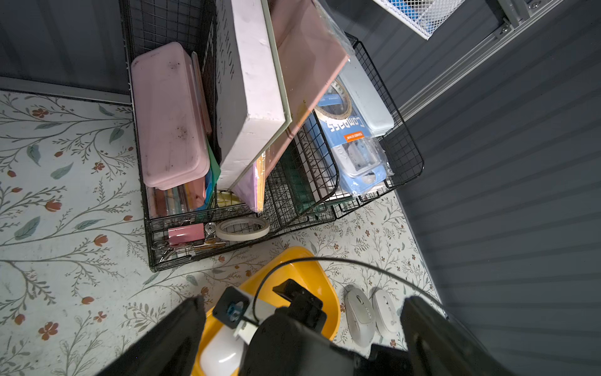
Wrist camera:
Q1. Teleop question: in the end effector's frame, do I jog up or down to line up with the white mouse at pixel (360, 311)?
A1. Move the gripper down.

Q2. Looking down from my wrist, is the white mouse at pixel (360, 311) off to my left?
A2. No

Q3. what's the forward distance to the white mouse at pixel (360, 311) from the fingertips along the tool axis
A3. Estimated 0.226 m.

